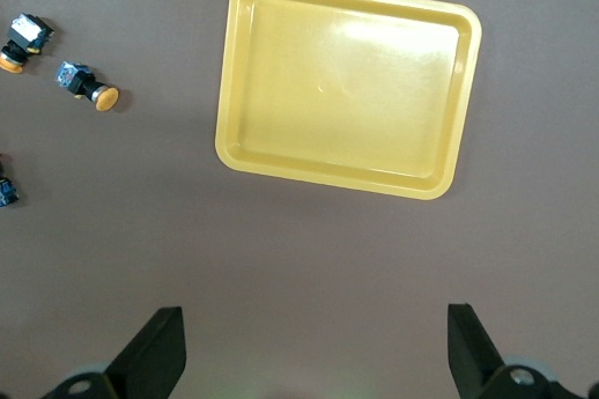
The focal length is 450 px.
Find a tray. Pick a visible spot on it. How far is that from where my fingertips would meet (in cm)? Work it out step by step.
Where the fingertips would meet: pixel (316, 312), depth ≈ 16.4 cm
Tray: pixel (347, 81), depth ≈ 62.4 cm
Forward = object depth − fingertip depth = 62.4 − 16.4 = 46.0 cm
Right of the fingertips ≈ 1.3 cm
Down from the fingertips ≈ -15.5 cm
Straight-line distance = √(forward² + right² + down²) = √(46.0² + 1.3² + (-15.5)²) = 48.6 cm
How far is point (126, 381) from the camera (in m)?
0.113
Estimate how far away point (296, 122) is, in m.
0.638
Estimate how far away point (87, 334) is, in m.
0.717
